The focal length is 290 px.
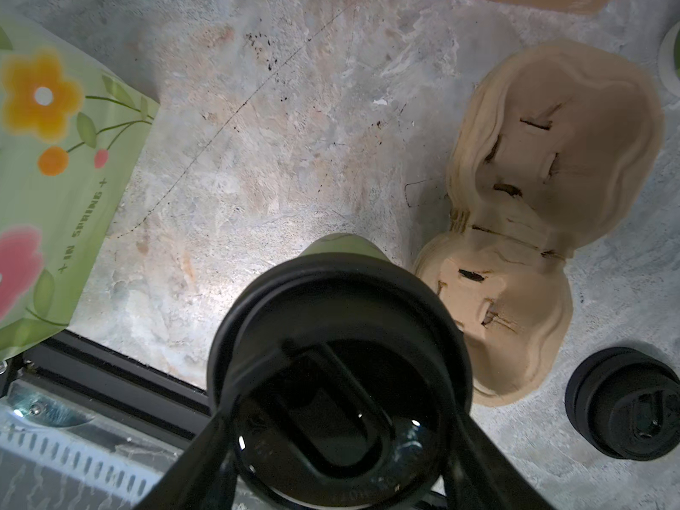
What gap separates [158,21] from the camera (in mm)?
230

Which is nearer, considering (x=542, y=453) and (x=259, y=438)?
(x=259, y=438)

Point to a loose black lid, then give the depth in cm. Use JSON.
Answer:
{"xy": [627, 402], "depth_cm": 23.4}

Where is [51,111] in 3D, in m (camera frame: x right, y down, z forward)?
(-0.152, -0.071, 0.150)

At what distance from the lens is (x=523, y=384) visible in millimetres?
201

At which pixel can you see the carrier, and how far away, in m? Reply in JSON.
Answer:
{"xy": [560, 154], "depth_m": 0.210}

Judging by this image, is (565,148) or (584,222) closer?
(584,222)

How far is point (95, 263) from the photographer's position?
0.255 m

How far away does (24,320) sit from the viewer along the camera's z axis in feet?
0.674

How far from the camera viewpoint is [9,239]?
164 mm

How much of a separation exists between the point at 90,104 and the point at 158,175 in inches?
3.10

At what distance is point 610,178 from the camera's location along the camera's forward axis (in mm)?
179

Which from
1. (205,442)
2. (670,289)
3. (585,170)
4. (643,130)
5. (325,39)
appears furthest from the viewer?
(670,289)

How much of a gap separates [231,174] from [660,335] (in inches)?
15.89

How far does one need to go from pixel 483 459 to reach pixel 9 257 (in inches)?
10.01

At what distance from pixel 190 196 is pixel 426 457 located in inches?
9.84

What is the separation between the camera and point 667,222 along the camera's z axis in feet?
0.809

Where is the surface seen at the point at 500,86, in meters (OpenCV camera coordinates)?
(0.094, -0.093, 0.167)

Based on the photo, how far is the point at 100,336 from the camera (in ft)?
0.867
